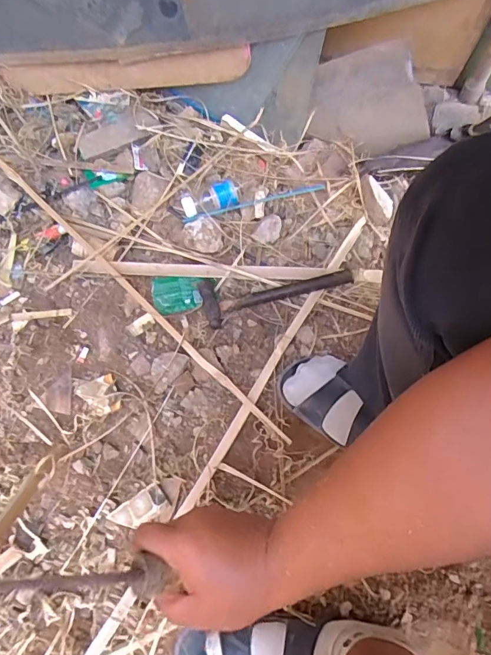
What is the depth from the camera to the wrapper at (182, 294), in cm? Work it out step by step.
Opposite edges: (151, 296), (201, 296)
Physical size across the view ~ 7.7 cm
Apparent size = 201 - 151 = 50 px
Focal length ~ 450 px
Depth = focal length * physical size / apparent size = 450 * 7.7 / 50 = 69.3 cm
